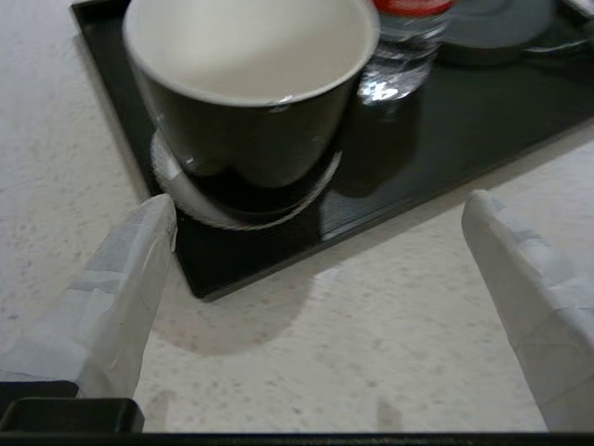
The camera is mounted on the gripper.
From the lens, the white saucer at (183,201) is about 0.207 m away.
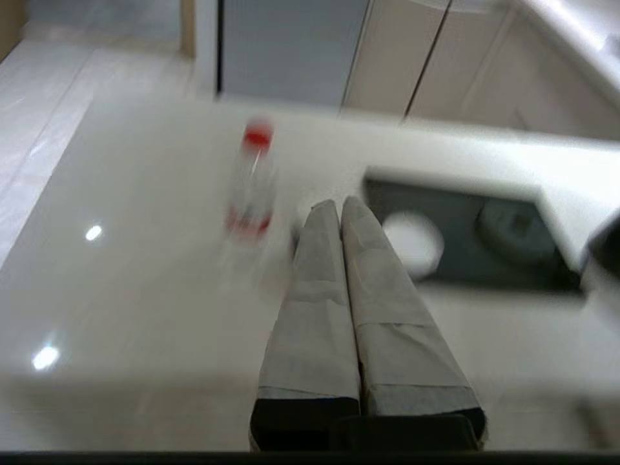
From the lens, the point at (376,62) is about 2.024 m away.
